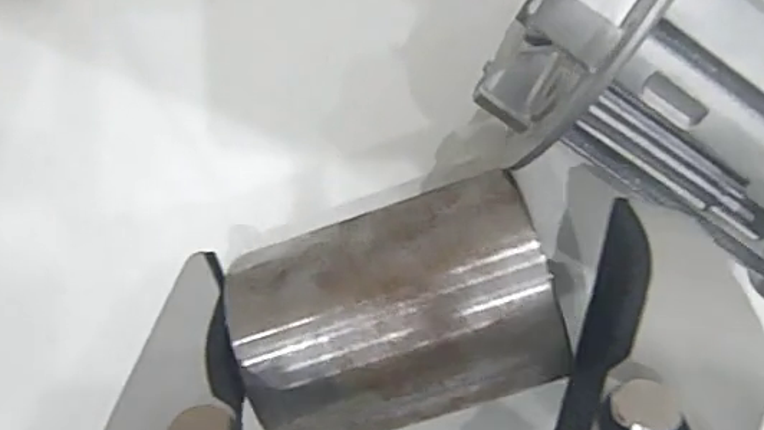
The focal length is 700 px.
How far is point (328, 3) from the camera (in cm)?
13.9
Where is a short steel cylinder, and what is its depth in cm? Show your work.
Pixel: (397, 328)
Edge pixels: (238, 365), (548, 267)
Size in the image = √((548 - 238)² + (365 - 267)²) = 325 px
Real size ≈ 4.7 cm
Distance = focal length × real size / size in the image = 700 × 4.7 / 325 = 10.1 cm
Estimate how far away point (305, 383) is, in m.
0.103
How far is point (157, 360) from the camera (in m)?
0.099
